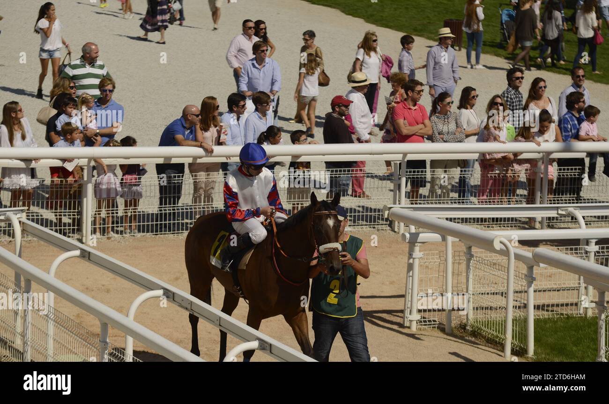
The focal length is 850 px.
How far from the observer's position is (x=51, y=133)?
32.4 ft

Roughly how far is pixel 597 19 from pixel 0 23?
14.5 metres

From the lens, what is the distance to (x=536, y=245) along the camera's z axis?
34.8ft

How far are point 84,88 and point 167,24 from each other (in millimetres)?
7979

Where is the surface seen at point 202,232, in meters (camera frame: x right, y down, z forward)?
(-0.86, 0.26, 7.17)

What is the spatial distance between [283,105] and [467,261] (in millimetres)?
9010

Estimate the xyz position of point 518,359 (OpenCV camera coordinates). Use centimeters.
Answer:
(180, 133, 713)

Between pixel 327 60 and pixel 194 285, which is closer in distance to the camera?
pixel 194 285

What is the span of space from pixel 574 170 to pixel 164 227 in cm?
540

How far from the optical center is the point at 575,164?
11.2 meters

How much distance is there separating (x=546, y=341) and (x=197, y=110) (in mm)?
4900

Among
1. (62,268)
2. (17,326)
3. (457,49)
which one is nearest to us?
(17,326)

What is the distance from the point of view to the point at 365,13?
2473 cm

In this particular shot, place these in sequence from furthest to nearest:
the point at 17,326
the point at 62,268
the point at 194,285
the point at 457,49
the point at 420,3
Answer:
1. the point at 420,3
2. the point at 457,49
3. the point at 62,268
4. the point at 194,285
5. the point at 17,326

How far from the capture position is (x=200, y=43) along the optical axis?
19719mm

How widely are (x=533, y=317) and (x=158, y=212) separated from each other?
4395 millimetres

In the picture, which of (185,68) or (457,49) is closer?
(185,68)

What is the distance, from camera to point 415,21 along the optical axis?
2453 cm

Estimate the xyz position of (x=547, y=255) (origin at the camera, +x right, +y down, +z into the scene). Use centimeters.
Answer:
(183, 40, 639)

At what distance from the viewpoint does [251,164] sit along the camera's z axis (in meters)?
6.58

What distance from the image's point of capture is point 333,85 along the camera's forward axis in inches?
698

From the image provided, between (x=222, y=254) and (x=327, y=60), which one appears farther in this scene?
(x=327, y=60)

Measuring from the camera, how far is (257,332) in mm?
4449
